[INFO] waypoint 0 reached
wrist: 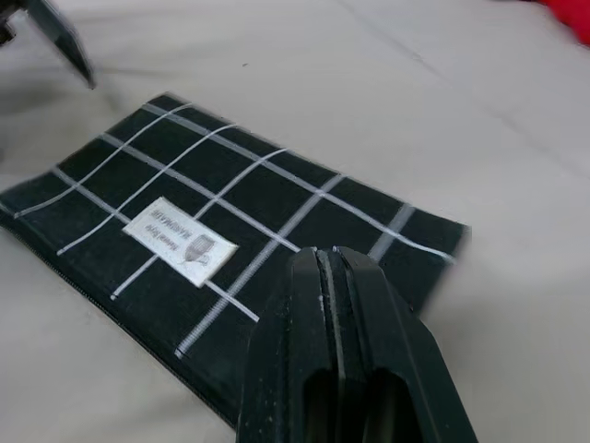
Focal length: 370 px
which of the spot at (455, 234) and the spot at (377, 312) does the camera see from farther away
spot at (455, 234)
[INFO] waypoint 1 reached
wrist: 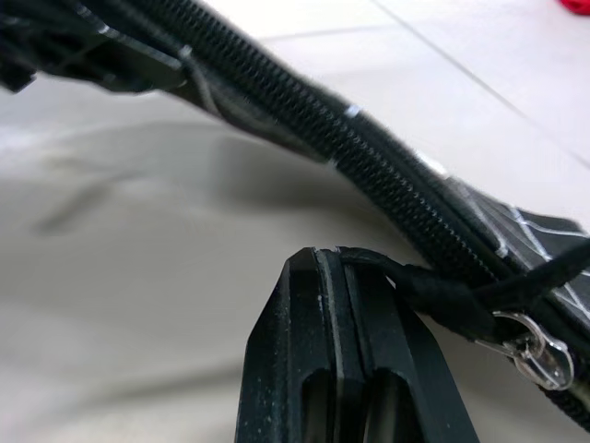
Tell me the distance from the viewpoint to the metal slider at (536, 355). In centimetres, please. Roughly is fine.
7
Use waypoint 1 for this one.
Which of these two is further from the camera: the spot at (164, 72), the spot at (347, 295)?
spot at (164, 72)
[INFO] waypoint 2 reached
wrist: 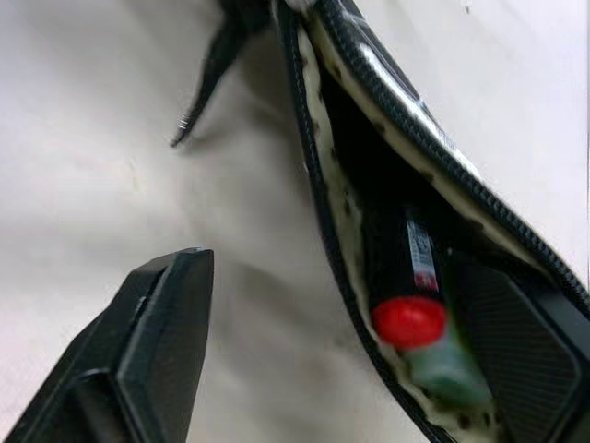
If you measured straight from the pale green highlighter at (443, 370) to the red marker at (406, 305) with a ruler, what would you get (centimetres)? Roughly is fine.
2
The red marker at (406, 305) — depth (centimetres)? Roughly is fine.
8
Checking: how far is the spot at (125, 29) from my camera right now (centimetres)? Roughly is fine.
13
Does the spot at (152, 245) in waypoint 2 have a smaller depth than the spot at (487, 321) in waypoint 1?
No.
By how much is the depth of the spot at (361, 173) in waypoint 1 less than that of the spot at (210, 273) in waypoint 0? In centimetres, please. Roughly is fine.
8
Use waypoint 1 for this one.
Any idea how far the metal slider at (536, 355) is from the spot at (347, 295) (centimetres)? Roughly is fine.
4
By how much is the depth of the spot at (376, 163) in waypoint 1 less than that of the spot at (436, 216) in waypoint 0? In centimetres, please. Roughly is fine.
11
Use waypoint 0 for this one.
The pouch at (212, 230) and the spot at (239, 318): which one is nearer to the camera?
spot at (239, 318)
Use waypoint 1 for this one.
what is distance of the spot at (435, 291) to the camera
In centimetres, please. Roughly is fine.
7
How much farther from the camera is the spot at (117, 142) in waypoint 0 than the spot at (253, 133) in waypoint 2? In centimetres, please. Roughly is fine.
8
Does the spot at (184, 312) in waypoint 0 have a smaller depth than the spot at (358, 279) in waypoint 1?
No.
